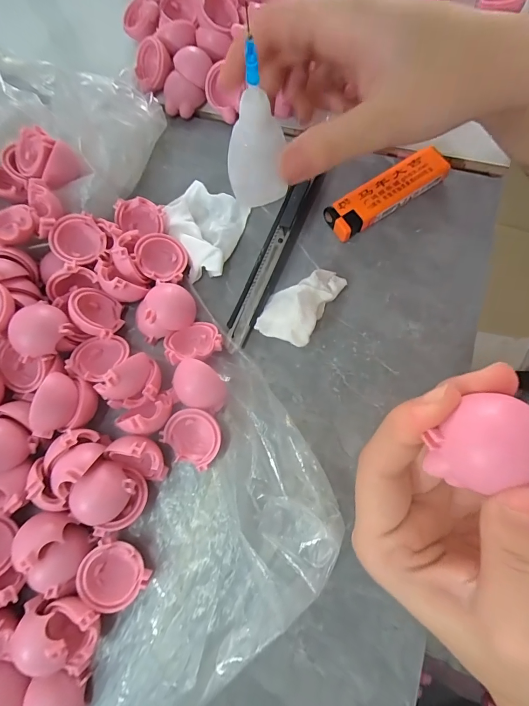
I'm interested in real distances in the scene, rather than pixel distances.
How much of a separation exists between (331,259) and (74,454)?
177mm

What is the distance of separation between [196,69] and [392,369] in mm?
234

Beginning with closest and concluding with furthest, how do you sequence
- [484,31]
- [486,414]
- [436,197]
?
[486,414], [484,31], [436,197]

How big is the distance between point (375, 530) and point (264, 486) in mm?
65

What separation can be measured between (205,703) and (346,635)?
0.071 metres

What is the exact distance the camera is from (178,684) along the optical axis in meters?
0.164

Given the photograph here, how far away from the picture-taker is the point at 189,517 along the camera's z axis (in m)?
0.186

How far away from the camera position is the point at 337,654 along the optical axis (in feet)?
0.553

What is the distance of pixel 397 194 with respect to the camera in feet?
0.704

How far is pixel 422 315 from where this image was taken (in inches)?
8.20

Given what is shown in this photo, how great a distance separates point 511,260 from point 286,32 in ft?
1.151

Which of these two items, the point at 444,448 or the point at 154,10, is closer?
the point at 444,448

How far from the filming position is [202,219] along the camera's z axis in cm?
22.8

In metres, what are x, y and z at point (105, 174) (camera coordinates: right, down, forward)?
(-0.095, -0.107, 0.214)

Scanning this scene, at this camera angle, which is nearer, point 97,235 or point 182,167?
point 97,235

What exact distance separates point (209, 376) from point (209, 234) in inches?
3.76

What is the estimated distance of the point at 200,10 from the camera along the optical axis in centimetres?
23.2

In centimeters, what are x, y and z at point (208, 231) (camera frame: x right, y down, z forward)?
(-3.5, -7.6, 22.3)

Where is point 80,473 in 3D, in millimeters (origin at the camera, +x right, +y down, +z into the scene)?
(-83, 55, 162)

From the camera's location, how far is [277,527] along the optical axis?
6.75 inches

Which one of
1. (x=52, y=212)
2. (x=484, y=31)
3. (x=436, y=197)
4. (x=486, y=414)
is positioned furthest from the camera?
(x=436, y=197)

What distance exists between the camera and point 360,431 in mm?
193

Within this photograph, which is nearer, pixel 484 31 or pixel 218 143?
pixel 484 31
